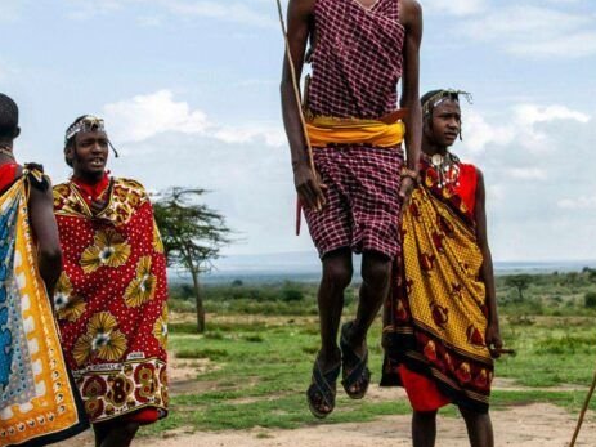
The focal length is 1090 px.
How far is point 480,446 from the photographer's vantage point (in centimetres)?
611

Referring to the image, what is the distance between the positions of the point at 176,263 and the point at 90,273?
37.7m

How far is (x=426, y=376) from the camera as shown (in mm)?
6208

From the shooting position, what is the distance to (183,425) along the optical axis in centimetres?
1107

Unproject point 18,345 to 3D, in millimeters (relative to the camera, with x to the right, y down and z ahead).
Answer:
(-1393, 612, 5556)

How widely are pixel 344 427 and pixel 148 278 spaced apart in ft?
16.4

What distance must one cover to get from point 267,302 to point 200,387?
169ft

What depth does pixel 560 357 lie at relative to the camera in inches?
816

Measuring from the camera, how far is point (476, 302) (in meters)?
6.29

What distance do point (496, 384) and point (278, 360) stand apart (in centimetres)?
700

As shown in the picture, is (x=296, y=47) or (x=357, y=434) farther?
(x=357, y=434)

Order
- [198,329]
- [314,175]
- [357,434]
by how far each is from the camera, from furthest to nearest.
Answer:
[198,329] > [357,434] > [314,175]

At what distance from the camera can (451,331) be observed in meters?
6.20

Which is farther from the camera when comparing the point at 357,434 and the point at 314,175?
the point at 357,434

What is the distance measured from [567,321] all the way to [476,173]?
111ft

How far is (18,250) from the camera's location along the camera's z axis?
5594 millimetres

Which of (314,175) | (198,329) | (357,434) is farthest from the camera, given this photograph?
(198,329)

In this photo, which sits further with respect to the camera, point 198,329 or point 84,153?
point 198,329

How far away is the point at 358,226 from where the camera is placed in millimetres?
5391

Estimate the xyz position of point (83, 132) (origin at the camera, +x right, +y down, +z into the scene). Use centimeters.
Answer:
(-118, -50, 613)

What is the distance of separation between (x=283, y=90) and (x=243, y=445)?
4838 mm

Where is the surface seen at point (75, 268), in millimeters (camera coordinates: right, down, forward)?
(-1213, 247, 6055)

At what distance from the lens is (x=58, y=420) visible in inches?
218
